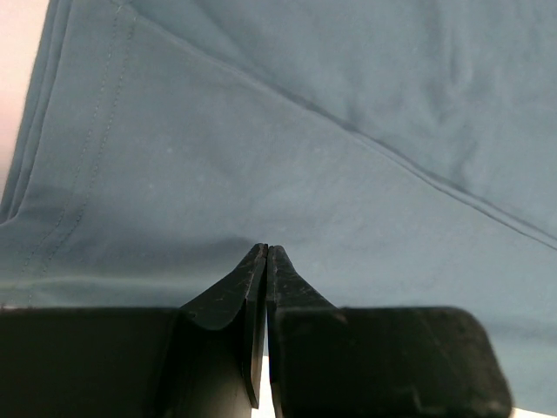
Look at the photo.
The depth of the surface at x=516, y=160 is 203 mm.
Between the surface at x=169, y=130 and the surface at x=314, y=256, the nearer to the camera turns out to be the surface at x=169, y=130.
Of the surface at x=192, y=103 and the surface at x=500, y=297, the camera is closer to the surface at x=192, y=103.
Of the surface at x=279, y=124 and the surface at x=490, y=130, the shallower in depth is the surface at x=279, y=124.
